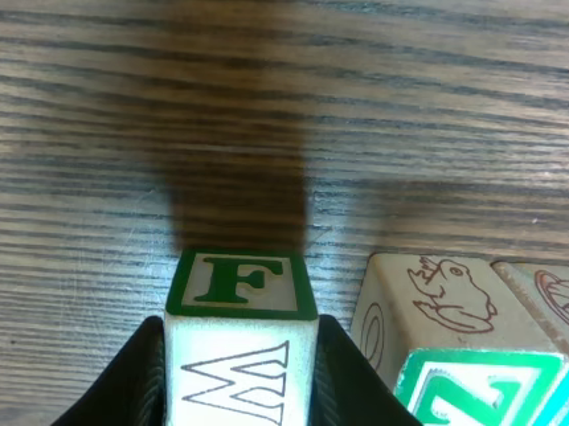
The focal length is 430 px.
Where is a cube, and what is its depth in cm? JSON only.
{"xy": [242, 308], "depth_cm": 8.2}
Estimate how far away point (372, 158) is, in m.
0.096
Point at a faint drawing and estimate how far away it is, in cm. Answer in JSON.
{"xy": [459, 307], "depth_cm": 9.2}
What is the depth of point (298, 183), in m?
0.099
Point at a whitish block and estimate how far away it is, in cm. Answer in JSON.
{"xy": [457, 347], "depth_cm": 8.1}
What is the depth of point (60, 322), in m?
0.122
